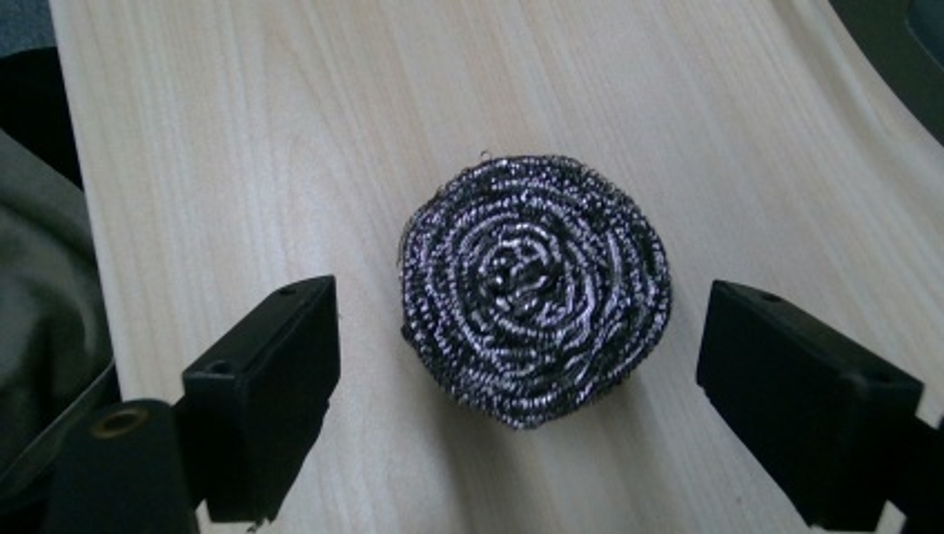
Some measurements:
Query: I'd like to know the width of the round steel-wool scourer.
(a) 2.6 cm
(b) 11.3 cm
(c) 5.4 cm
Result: c
